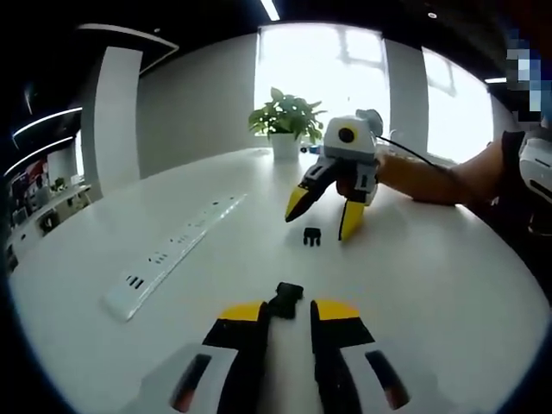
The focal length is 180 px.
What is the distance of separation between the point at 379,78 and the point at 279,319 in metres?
2.775

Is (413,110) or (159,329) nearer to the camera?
(159,329)

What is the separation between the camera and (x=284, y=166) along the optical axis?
0.664 m

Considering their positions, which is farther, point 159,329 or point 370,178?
point 370,178

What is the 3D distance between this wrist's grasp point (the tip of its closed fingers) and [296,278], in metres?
0.036

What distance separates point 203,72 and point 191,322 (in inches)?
116.03

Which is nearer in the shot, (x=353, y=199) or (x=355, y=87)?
(x=353, y=199)

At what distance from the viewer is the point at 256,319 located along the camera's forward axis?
0.292 ft

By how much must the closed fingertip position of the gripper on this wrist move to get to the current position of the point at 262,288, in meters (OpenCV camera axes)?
(-0.016, 0.009, 0.021)

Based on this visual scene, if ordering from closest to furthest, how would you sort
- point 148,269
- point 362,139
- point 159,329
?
point 159,329, point 148,269, point 362,139

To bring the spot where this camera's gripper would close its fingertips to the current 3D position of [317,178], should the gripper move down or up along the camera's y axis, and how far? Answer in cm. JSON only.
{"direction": "up", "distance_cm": 10.2}

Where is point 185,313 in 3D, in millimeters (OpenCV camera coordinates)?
(-77, 75, 114)

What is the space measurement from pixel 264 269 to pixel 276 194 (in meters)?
0.220

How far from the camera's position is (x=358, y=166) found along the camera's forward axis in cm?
24.1

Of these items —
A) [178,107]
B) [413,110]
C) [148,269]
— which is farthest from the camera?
[178,107]

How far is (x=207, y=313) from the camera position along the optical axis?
0.385 feet

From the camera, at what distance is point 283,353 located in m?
0.093

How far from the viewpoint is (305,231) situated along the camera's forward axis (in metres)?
0.223

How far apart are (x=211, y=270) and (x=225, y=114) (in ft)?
8.198

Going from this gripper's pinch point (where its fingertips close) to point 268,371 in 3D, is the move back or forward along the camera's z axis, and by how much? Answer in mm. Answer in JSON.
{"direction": "back", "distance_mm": 44}

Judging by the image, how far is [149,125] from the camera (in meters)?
2.164

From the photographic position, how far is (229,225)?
247 mm

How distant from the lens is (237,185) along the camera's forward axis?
0.435m

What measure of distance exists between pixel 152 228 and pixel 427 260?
38.7 cm

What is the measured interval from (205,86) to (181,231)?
2.682m

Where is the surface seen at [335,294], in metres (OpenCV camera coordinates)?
(0.042, 0.064, 0.139)

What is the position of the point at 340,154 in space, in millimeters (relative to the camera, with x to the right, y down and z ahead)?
(81, -91, 248)
